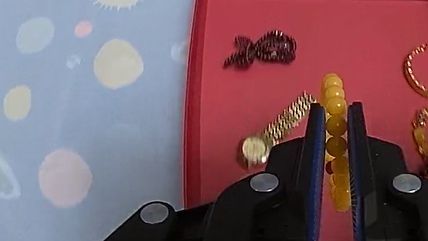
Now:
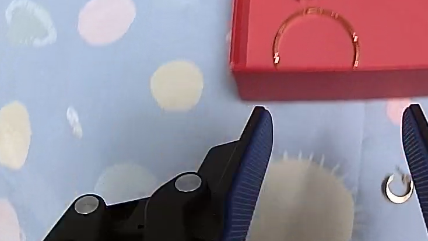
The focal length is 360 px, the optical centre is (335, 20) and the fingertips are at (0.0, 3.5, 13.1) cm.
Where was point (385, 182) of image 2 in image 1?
out of view
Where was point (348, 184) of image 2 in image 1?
out of view
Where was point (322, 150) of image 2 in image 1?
out of view
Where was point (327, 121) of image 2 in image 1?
out of view
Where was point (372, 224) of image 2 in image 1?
out of view
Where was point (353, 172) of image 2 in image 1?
out of view
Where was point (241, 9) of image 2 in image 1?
[191, 184]
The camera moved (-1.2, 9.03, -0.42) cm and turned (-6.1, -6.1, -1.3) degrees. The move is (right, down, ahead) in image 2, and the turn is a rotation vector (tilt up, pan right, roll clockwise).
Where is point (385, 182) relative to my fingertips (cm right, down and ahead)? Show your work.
In image 1: out of view, so can't triangulate
Estimated depth ≈ 18.8 cm
Right of the camera ≈ 2.8 cm
Down from the camera ≈ 9.2 cm
From the fingertips = (right, down, depth) - fingertips = (2.8, 9.2, 18.8) - (0.0, 3.5, 13.1) = (2.8, 5.7, 5.7) cm
If I closed now, would that point be between the fingertips? no
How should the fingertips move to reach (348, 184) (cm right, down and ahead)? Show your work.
In image 1: out of view, so can't triangulate
Estimated depth ≈ 18.5 cm
Right of the camera ≈ 0.7 cm
Down from the camera ≈ 9.1 cm
From the fingertips = (right, down, depth) - fingertips = (0.7, 9.1, 18.5) - (0.0, 3.5, 13.1) = (0.7, 5.6, 5.4) cm
If I closed now, would that point be between the fingertips? no
